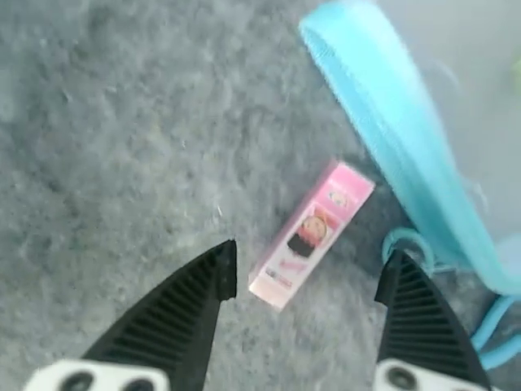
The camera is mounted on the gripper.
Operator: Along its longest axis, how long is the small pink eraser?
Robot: Roughly 0.063 m at its longest.
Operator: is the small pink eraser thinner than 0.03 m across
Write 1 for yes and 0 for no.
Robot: 1
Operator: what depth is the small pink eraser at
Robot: Close to 0.135 m.
